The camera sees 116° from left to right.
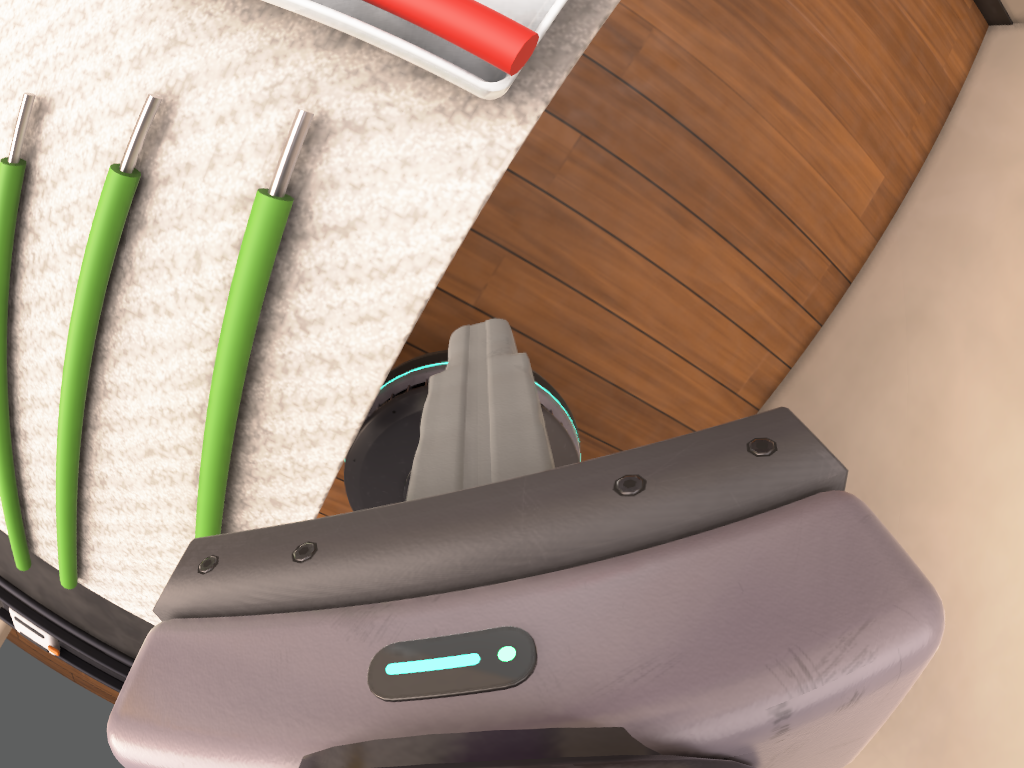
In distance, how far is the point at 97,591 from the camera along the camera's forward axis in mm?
285

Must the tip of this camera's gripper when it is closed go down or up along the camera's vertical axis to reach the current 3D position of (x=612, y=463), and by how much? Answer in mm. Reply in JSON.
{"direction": "down", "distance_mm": 24}

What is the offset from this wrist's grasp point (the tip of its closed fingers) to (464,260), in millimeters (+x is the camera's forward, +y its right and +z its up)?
(737, -80, 220)

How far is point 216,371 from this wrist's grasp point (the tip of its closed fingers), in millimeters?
123

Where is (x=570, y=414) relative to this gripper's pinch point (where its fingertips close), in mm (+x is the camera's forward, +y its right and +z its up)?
(696, 112, -65)

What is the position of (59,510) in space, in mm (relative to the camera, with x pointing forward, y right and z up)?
(227, -296, -83)

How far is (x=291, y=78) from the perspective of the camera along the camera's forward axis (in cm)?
16.0

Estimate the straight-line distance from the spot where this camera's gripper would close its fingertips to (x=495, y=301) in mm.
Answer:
793

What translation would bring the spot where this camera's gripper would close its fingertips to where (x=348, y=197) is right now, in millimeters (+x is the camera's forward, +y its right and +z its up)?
(0, -56, 63)

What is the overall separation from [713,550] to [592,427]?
107.4 cm

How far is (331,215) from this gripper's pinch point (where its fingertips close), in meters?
0.086

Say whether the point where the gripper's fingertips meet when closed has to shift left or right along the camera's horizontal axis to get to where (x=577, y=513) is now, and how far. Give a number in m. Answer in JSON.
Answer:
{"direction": "right", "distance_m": 0.018}

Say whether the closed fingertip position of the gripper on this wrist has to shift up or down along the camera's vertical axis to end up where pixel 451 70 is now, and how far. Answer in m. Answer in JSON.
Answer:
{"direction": "up", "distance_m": 0.088}

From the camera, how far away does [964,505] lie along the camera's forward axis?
566 millimetres

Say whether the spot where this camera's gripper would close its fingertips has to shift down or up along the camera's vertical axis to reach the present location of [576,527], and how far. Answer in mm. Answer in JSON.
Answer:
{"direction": "down", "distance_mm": 31}

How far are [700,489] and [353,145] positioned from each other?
0.587 feet

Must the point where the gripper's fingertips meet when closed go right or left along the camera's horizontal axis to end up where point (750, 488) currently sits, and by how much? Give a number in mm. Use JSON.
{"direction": "right", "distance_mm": 41}

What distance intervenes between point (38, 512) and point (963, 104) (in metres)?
1.753

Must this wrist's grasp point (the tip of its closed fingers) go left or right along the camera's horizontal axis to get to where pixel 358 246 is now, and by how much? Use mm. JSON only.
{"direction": "left", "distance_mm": 54}

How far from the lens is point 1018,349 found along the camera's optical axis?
0.550m
